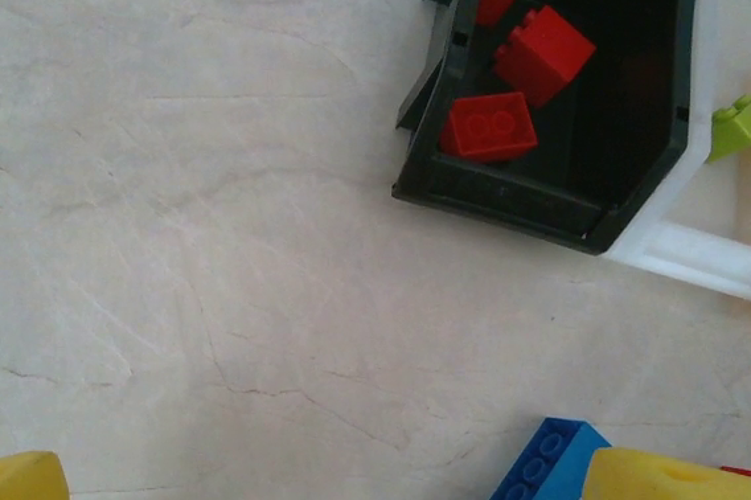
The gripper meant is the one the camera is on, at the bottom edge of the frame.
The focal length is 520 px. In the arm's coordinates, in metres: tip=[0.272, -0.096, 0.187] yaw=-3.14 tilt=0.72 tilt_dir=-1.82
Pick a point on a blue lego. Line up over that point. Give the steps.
Blue lego: at (537, 495)
Going straight down, the gripper lands at: (248, 432)
Gap right in the image ≈ 0.133 m
Gap up in the image ≈ -0.029 m
Image right, in the arm's axes = (cos(yaw), sin(yaw)) = (cos(-3.14), sin(-3.14)) = (-1.000, -0.002)
Image up, in the arm's axes = (-sin(yaw), cos(yaw)) = (0.002, -1.000)
Move = gap right * image right + gap up * image up = 0.133 * (-1.000, -0.002) + (-0.029) * (0.002, -1.000) = (-0.133, 0.029) m
Target = tip + move = (0.272, -0.096) + (-0.133, 0.029) = (0.139, -0.067) m
Length of the move = sqrt((-0.133)^2 + 0.029^2) = 0.136 m
Lined up already (within 0.02 m)? 0.136 >= 0.02, so no
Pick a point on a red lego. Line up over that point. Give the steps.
Red lego: at (546, 52)
Going straight down, the gripper lands at: (248, 432)
Gap right in the image ≈ 0.155 m
Gap up in the image ≈ 0.204 m
Image right, in the arm's axes = (cos(yaw), sin(yaw)) = (cos(-3.14), sin(-3.14)) = (-1.000, -0.002)
Image up, in the arm's axes = (-sin(yaw), cos(yaw)) = (0.002, -1.000)
Move = gap right * image right + gap up * image up = 0.155 * (-1.000, -0.002) + 0.204 * (0.002, -1.000) = (-0.155, -0.204) m
Target = tip + move = (0.272, -0.096) + (-0.155, -0.204) = (0.117, -0.300) m
Length of the move = sqrt((-0.155)^2 + (-0.204)^2) = 0.256 m
Lined up already (within 0.02 m)? 0.256 >= 0.02, so no
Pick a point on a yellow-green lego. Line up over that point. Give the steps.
Yellow-green lego: at (731, 122)
Going straight down, the gripper lands at: (248, 432)
Gap right in the image ≈ 0.282 m
Gap up in the image ≈ 0.178 m
Image right, in the arm's axes = (cos(yaw), sin(yaw)) = (cos(-3.14), sin(-3.14)) = (-1.000, -0.002)
Image up, in the arm's axes = (-sin(yaw), cos(yaw)) = (0.002, -1.000)
Move = gap right * image right + gap up * image up = 0.282 * (-1.000, -0.002) + 0.178 * (0.002, -1.000) = (-0.282, -0.179) m
Target = tip + move = (0.272, -0.096) + (-0.282, -0.179) = (-0.010, -0.275) m
Length of the move = sqrt((-0.282)^2 + (-0.179)^2) = 0.334 m
Lined up already (within 0.02 m)? 0.334 >= 0.02, so no
